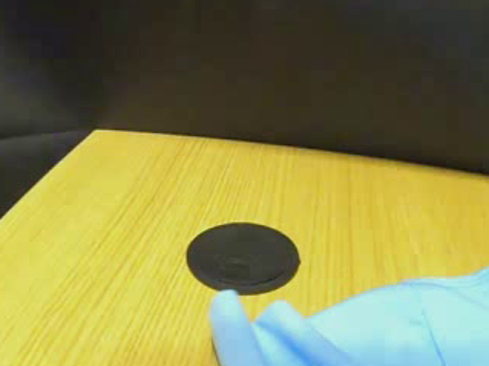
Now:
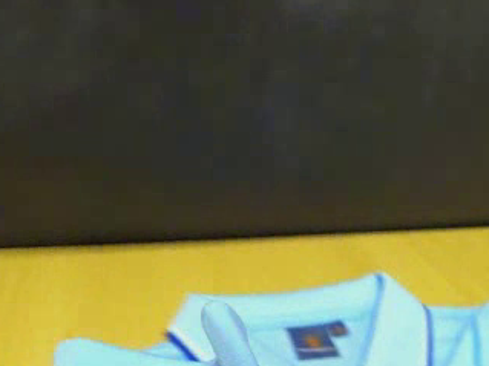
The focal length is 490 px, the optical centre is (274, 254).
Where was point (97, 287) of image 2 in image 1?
[463, 209]
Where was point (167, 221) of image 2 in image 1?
out of view
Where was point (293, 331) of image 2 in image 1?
out of view
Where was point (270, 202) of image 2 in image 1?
out of view
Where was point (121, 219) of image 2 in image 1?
out of view
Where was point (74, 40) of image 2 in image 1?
out of view
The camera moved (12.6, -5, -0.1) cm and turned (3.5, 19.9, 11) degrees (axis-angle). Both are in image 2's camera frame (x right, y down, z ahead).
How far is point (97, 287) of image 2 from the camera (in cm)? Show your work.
Same point in image 1: (463, 209)
Lens distortion: too large to triangulate
Depth ≈ 31.6 cm
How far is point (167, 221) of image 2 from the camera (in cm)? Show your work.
Same point in image 1: out of view, so can't triangulate
Depth ≈ 34.8 cm
